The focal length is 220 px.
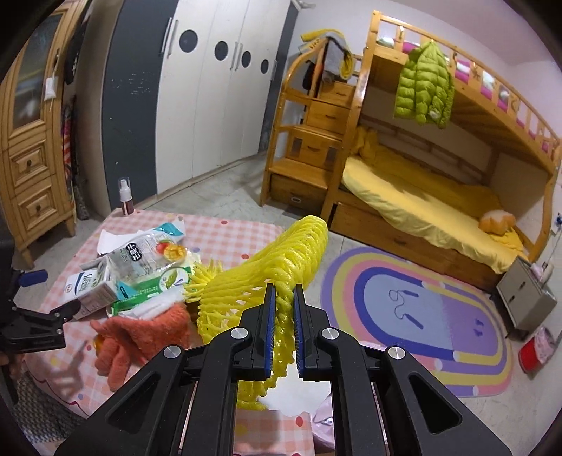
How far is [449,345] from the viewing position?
2.442ft

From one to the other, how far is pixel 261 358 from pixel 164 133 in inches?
57.62

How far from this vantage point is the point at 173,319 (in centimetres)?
20.5

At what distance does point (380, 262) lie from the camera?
1217mm

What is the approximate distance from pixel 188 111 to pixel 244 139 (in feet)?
3.07

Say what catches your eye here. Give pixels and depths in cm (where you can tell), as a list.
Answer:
- yellow foam fruit net (281,260)
- striped oval rug (422,316): 89.6 cm
- bunk bed (422,196)
- orange knitted glove (141,333): 17.7 cm
- pump bottle (125,196): 41.5 cm

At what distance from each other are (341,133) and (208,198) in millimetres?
1246

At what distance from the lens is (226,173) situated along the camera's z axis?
1936 mm

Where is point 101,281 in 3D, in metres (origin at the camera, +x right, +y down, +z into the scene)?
(-0.246, 0.057, 0.212)

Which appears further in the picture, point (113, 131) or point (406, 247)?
point (406, 247)

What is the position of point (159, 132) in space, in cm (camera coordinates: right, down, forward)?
(-76.5, -66.1, 106.1)

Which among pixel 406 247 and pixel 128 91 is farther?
pixel 406 247

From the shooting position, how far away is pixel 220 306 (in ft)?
0.50

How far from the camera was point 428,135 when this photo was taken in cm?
190.4

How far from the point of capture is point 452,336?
0.79m

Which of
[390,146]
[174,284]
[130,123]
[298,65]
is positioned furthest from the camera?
[390,146]

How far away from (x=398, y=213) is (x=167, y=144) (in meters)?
1.51

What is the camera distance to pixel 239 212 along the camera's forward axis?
138.8cm
